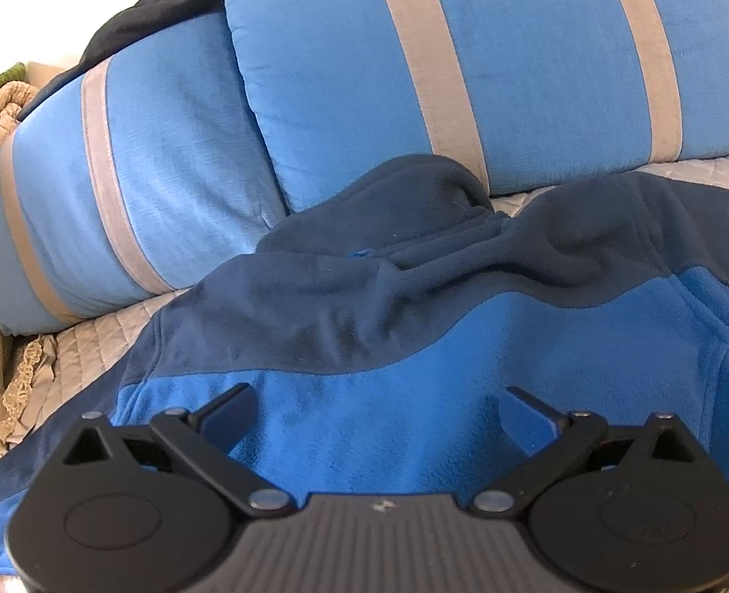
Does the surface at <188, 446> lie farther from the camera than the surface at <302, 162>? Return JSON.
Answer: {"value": false}
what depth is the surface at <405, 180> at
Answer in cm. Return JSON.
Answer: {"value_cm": 28.8}
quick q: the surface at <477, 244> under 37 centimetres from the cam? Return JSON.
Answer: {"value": true}
